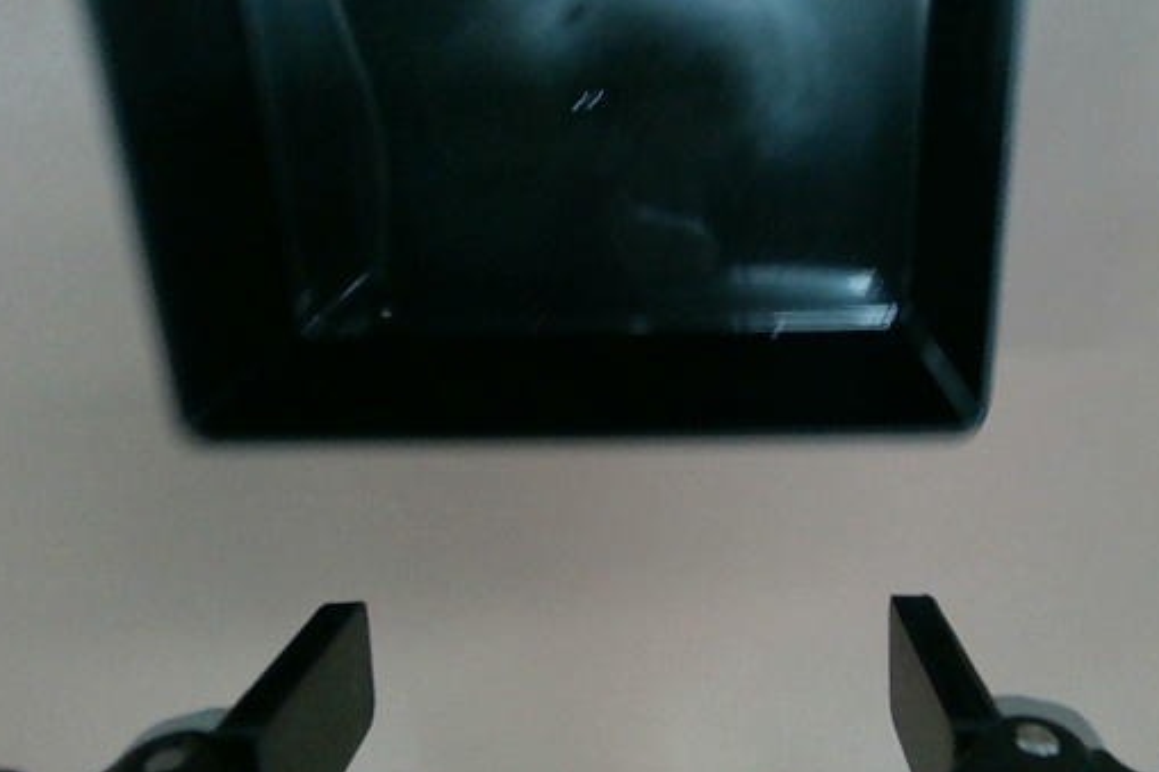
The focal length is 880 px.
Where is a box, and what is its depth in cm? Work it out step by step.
Pixel: (968, 153)
Opposite edges: (110, 102), (1011, 88)
Size in pixels = √((1011 - 110)² + (102 - 88)²) = 901 px
Actual size ≈ 33.4 cm
Depth = focal length · actual size / size in pixels = 880 · 33.4 / 901 = 32.6 cm
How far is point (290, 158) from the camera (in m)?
0.412
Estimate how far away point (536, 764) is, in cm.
53.2
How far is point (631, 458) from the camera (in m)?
0.462
